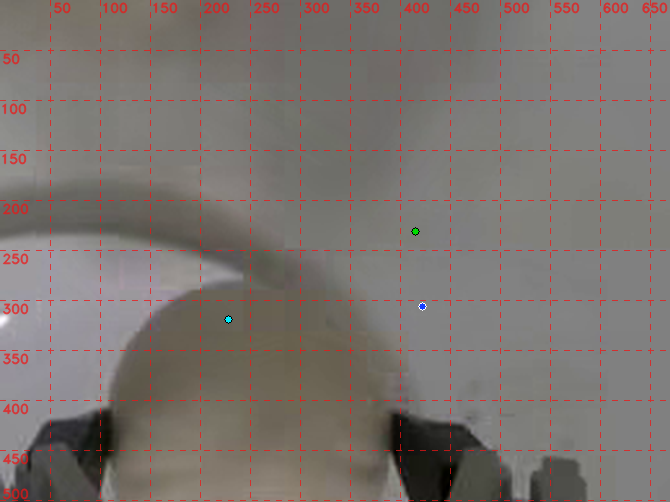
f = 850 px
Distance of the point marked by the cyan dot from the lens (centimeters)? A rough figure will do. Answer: 23 cm.
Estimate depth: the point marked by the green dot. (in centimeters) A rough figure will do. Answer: 43 cm.
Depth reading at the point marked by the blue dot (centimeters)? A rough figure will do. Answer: 43 cm.
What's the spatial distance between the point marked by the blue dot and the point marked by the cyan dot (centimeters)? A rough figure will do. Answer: 21 cm.
